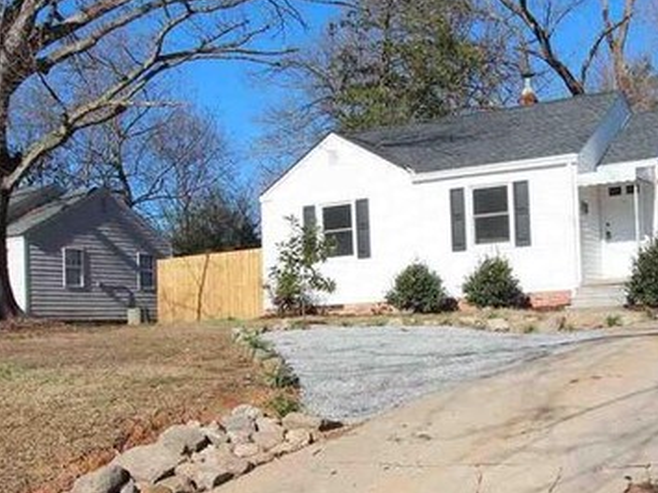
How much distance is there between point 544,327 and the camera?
49.1 feet

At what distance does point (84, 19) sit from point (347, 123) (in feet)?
47.5

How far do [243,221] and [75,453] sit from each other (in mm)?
37945

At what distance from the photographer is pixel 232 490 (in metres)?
7.41

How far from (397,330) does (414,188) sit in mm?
6700

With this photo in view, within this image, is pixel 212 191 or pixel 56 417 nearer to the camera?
pixel 56 417

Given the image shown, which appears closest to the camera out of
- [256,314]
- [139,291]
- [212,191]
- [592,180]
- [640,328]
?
[640,328]

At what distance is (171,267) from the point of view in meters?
28.3

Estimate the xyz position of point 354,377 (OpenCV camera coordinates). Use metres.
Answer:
(0.27, 1.35, 10.83)

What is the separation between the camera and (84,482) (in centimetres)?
726

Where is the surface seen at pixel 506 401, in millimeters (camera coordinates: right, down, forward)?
(1553, 1349, 9103)

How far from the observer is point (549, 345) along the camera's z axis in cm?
1250

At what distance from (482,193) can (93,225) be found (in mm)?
17559

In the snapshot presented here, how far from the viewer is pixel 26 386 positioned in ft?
32.7

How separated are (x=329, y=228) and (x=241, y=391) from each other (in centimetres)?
1346

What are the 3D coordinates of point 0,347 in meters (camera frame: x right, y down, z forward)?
(-4.53, 1.39, 14.78)

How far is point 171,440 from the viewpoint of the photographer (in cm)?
803

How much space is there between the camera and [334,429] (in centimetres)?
889

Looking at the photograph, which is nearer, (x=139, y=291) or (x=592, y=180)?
(x=592, y=180)

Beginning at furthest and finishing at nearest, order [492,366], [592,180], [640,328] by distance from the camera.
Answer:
1. [592,180]
2. [640,328]
3. [492,366]

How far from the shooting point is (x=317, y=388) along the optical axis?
33.8 feet

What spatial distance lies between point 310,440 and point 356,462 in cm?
87
